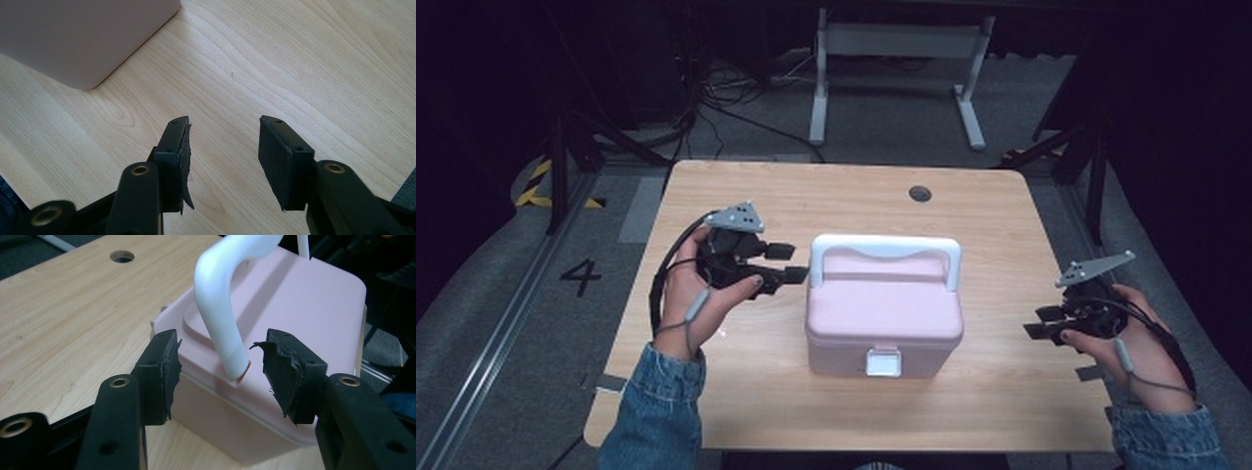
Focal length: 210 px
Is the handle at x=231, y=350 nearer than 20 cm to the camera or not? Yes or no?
yes

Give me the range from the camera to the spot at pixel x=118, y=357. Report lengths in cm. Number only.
31

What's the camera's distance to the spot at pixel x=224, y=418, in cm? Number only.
19

